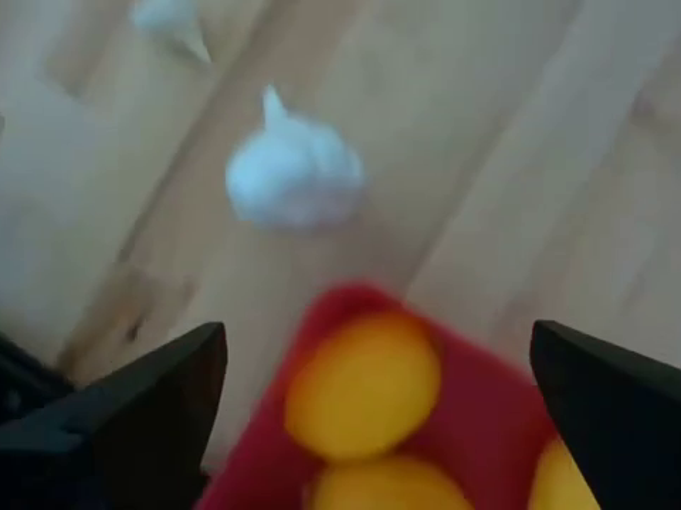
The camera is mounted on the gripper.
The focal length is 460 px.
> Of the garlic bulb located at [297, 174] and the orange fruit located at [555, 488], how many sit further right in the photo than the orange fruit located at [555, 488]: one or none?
none
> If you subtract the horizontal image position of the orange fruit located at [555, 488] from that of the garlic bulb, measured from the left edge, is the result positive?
no
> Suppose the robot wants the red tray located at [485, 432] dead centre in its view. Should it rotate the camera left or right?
right
